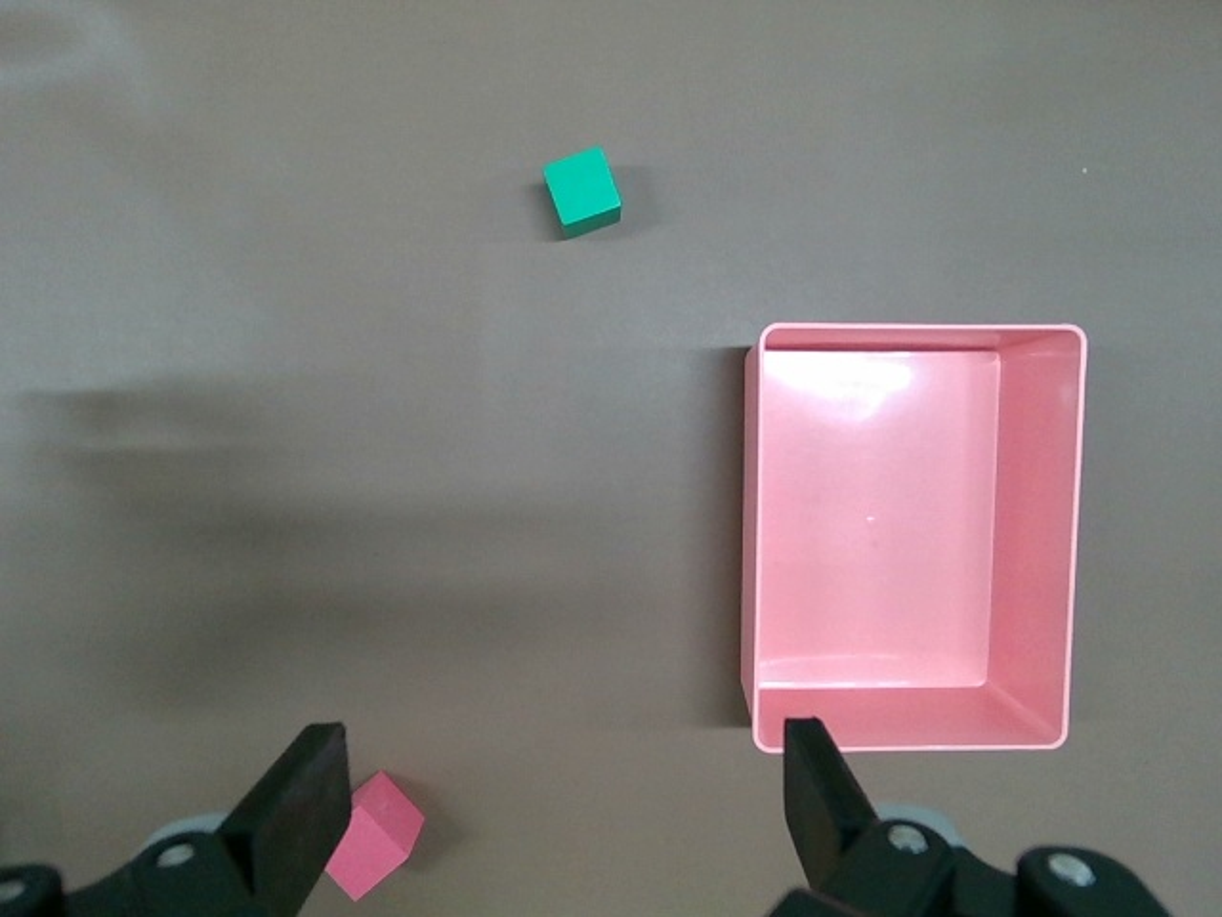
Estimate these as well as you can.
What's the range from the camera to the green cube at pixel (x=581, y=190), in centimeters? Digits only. 57.8
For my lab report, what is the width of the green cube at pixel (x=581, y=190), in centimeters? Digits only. 5.2
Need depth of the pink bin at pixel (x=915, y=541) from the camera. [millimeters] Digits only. 647
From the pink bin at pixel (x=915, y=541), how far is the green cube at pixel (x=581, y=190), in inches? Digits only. 16.2
